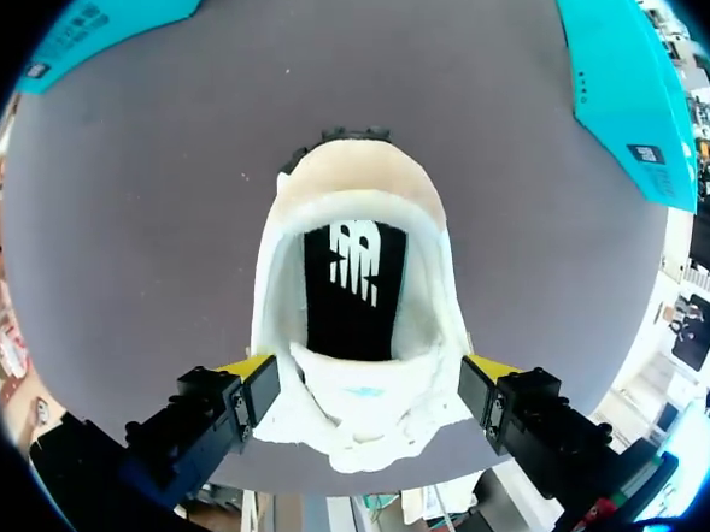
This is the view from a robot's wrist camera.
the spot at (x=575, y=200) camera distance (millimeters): 202
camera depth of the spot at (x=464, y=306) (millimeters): 217
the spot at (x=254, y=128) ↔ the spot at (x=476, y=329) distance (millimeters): 263
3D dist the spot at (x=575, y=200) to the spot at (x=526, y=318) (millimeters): 152
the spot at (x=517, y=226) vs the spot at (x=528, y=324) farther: spot at (x=528, y=324)
